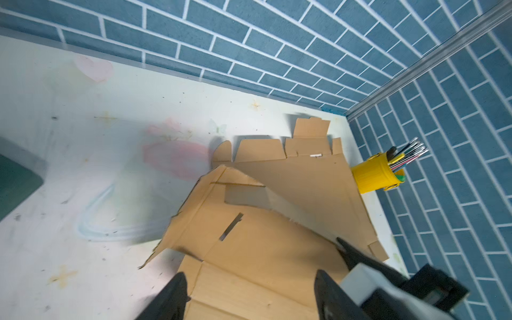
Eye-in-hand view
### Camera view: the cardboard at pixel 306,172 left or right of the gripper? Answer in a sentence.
The cardboard at pixel 306,172 is positioned to the gripper's right.

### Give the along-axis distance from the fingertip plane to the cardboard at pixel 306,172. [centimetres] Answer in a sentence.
Measured along the approach axis, the fingertips are short of the cardboard at pixel 306,172 by 38.4 cm.

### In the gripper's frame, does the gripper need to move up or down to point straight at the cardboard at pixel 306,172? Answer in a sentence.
In the tool frame, pointing straight at the cardboard at pixel 306,172 requires the gripper to move down.

